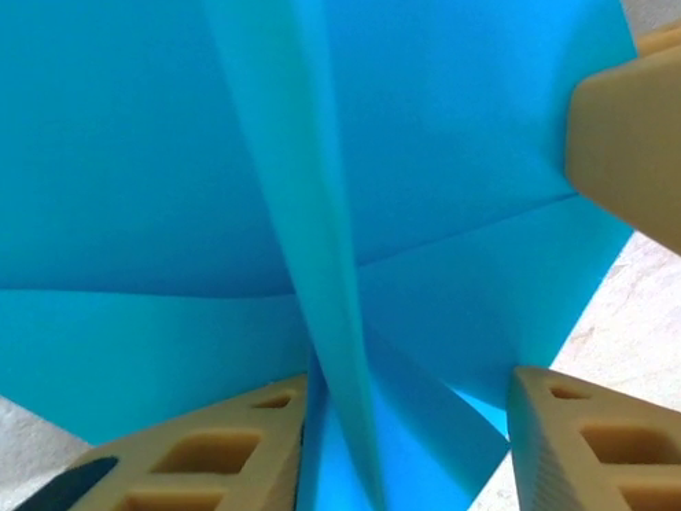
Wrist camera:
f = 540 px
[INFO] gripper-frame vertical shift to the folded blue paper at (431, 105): up by 5 cm
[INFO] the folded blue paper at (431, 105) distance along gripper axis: 1 cm
